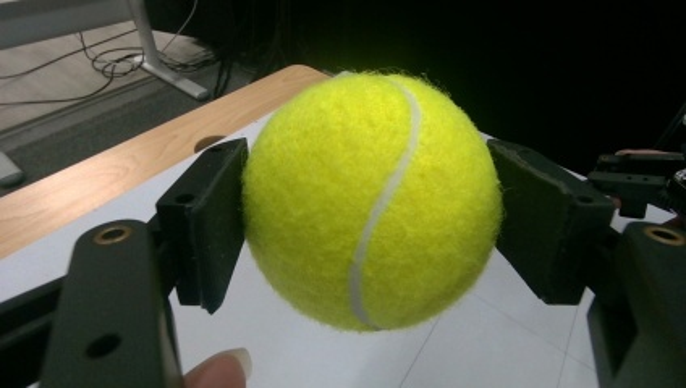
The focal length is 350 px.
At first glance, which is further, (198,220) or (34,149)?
(34,149)

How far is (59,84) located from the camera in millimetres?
1686

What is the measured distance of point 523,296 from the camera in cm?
30.9

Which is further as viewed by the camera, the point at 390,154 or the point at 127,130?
the point at 127,130

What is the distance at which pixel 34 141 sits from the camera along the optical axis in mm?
1398

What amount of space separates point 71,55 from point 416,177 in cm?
247.0

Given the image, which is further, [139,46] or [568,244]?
[139,46]

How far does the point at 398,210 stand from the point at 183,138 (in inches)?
17.00

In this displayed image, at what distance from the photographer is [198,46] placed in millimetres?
2130

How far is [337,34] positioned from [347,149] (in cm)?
148.4

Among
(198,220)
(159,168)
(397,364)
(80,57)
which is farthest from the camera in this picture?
(80,57)

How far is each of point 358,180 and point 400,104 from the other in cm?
2.2

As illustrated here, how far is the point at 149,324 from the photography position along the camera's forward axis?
0.054 m

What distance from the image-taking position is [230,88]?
1.814m

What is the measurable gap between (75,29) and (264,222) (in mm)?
1883

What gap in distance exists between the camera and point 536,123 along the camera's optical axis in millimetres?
956

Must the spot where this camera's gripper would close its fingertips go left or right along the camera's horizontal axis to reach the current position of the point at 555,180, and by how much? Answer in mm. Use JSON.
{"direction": "right", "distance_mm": 45}

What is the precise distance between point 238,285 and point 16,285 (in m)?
0.162

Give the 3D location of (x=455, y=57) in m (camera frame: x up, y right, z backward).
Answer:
(0.425, 0.348, -1.085)

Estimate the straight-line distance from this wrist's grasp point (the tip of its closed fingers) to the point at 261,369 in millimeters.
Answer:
192

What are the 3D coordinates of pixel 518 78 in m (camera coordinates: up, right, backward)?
(0.314, 0.474, -0.945)

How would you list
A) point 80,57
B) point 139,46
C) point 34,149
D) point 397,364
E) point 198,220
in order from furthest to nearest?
point 139,46 → point 80,57 → point 34,149 → point 397,364 → point 198,220

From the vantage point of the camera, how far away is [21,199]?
1.145ft

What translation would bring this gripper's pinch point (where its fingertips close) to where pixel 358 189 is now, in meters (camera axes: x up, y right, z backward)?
(-0.004, -0.001, 0.029)

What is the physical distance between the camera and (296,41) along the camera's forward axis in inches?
59.82

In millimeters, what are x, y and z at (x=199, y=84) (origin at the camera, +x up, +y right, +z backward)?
(568, -742, -1812)

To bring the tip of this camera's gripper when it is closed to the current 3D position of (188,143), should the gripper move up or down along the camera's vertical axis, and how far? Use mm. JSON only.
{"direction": "up", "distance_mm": 60}
